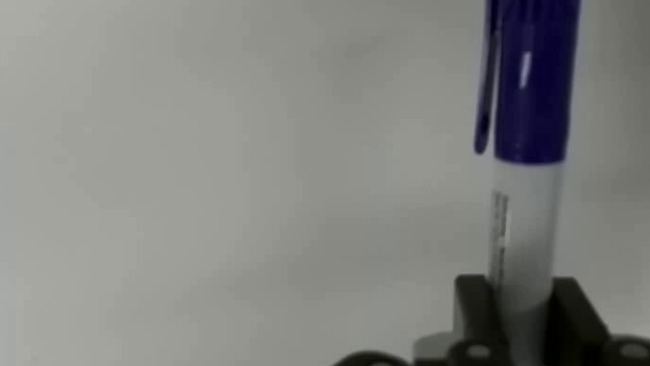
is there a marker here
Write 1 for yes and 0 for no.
1
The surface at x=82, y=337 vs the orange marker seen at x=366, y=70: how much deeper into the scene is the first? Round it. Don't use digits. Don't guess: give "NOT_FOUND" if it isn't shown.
NOT_FOUND
